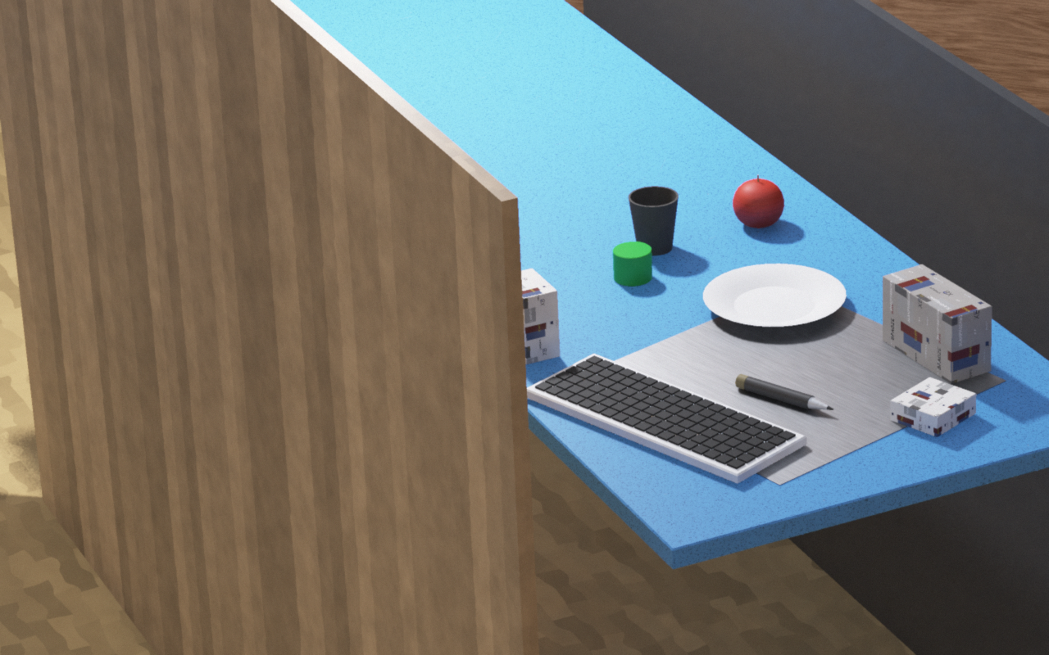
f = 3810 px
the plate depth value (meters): 5.07
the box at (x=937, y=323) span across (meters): 0.11
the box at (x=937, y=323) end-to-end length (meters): 0.17
